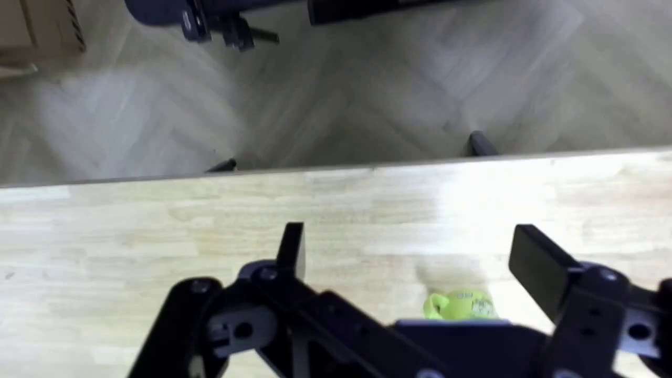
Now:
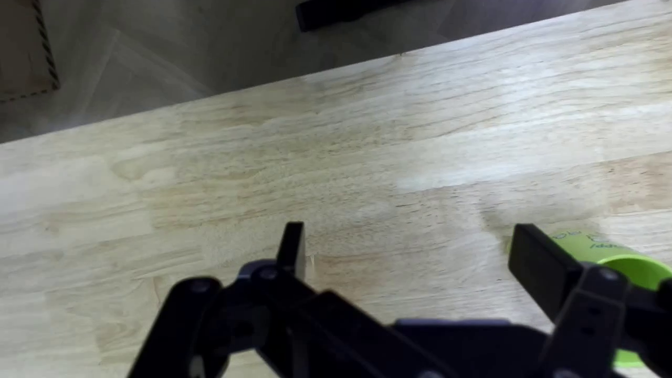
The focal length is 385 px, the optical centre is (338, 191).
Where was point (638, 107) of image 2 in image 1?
hidden
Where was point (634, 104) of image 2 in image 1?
hidden
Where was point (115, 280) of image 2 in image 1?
[172, 280]
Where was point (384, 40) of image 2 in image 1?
[385, 38]
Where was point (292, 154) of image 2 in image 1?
[295, 220]
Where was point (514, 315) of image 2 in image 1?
hidden
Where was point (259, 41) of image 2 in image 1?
[270, 25]
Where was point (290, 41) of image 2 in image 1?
[299, 29]
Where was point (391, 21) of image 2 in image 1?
[394, 20]
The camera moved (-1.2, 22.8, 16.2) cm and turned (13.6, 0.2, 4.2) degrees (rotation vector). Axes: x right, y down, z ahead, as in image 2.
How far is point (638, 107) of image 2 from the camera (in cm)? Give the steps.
In image 1: hidden, so can't triangulate
Depth ≈ 35.0 cm
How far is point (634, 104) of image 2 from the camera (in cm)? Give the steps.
In image 1: hidden, so can't triangulate
Depth ≈ 35.0 cm
